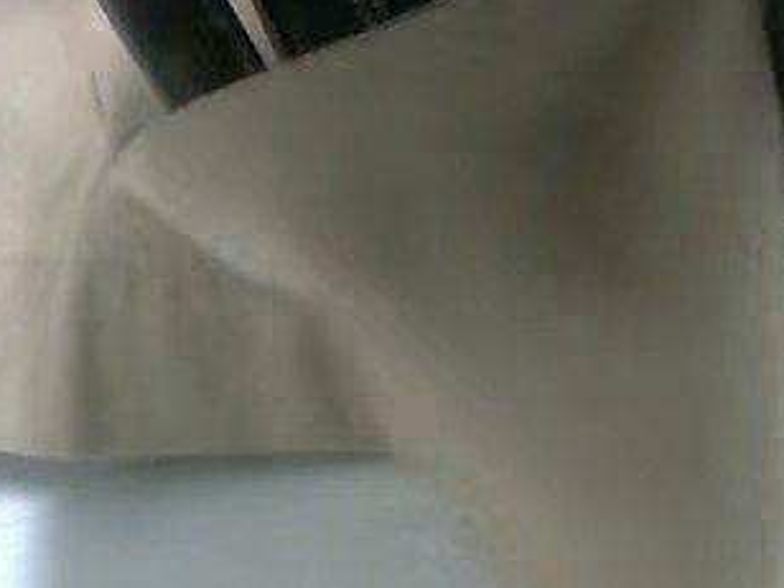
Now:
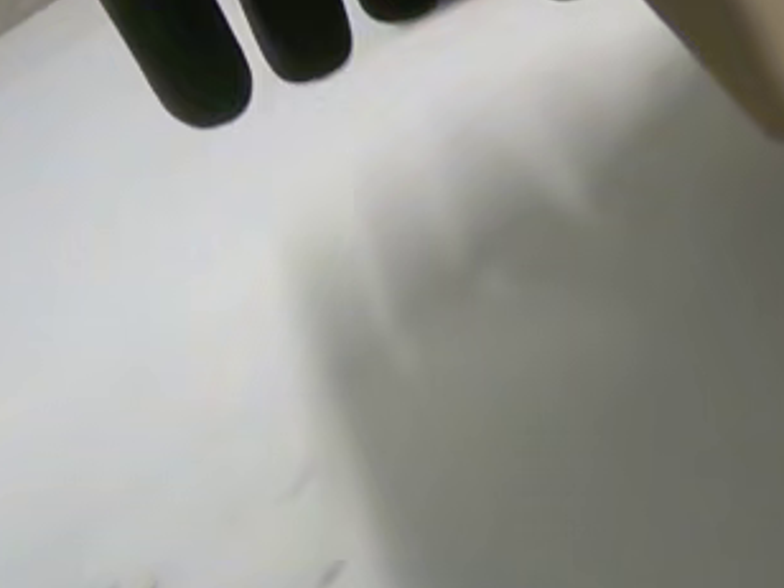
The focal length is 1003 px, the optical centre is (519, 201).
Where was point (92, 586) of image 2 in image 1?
out of view
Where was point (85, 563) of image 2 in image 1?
out of view
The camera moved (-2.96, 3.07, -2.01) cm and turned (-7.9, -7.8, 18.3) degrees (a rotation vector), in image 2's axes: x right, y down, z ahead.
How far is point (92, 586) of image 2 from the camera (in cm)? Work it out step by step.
Same point in image 1: out of view, so can't triangulate
Depth by eye ≈ 18.3 cm
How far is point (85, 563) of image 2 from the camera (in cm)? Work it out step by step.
Same point in image 1: out of view, so can't triangulate
Depth by eye ≈ 18.9 cm
